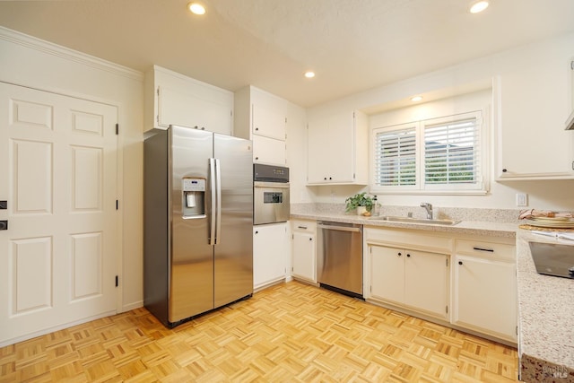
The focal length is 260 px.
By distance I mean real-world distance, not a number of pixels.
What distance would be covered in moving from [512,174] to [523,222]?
20.0 inches

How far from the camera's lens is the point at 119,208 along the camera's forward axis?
8.46ft

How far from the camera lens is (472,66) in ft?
8.02

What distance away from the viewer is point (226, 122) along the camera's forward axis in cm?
321

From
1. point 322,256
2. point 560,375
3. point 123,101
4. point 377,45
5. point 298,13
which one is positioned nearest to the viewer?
point 560,375

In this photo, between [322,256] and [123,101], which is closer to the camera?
[123,101]

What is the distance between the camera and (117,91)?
2572 mm

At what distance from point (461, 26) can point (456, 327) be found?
2461 millimetres

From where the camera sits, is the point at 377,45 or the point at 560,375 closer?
the point at 560,375

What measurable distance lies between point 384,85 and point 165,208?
2.73m

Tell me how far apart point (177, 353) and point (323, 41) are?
107 inches

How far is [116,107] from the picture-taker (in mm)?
2559

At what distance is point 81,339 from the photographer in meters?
2.11

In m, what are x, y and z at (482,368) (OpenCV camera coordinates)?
(1.33, 1.20, 1.75)

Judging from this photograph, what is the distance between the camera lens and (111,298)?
2.53 m

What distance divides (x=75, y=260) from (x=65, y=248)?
0.48 feet

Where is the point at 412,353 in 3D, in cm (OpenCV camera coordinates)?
(93, 121, 192)

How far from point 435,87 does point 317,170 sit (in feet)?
5.51

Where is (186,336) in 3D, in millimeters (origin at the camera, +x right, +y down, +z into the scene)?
(-838, 1217, 2160)

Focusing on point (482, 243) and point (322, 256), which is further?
point (322, 256)

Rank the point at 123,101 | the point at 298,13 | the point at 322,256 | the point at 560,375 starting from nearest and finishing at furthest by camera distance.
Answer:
the point at 560,375 < the point at 298,13 < the point at 123,101 < the point at 322,256

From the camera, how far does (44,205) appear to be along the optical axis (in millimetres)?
2189

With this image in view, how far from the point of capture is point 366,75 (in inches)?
110
